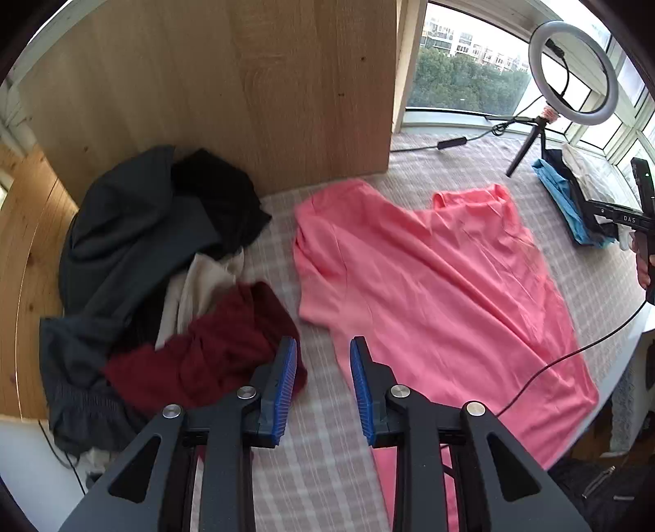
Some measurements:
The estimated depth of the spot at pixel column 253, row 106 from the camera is 24.1 cm.
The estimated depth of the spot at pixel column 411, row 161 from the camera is 41.0 cm.
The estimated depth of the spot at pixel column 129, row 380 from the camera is 20.0 cm.
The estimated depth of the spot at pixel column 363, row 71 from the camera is 22.5 cm.
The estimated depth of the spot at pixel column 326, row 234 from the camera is 35.2 cm.
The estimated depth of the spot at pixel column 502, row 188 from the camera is 38.7 cm.
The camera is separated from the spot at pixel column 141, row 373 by 21.1 cm.
